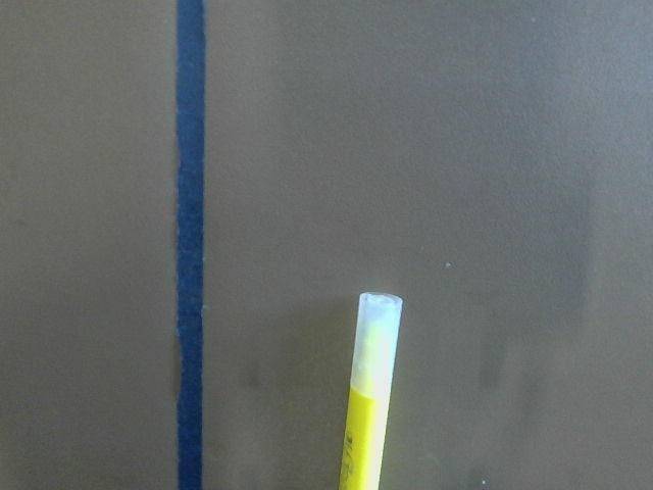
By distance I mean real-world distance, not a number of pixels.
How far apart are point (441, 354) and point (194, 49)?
14.4 cm

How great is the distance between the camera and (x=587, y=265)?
0.178 m

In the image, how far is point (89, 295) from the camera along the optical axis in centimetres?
17.9

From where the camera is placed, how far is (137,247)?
0.576 feet

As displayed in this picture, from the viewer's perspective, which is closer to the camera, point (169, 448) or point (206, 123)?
point (206, 123)

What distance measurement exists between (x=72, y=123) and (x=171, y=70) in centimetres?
4.0

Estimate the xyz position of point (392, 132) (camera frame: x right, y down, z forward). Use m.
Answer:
(0.023, -0.040, 0.168)

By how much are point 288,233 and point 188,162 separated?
0.044 metres

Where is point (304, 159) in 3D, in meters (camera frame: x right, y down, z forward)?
(-0.008, -0.030, 0.170)

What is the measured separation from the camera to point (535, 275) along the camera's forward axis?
0.178 metres

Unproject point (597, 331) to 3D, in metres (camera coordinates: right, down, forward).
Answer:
(0.105, 0.034, 0.183)

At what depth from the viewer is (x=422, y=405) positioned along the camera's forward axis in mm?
189

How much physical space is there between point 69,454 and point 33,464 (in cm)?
1.7

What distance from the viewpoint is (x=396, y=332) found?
6.94 inches

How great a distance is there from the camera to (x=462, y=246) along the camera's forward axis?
17.6 cm

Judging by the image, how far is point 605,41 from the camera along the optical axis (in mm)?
162

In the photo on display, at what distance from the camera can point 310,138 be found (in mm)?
168

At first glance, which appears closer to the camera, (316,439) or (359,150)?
(359,150)

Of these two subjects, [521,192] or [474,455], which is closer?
[521,192]

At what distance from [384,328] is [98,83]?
134 mm

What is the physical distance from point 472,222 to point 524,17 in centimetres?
7.2
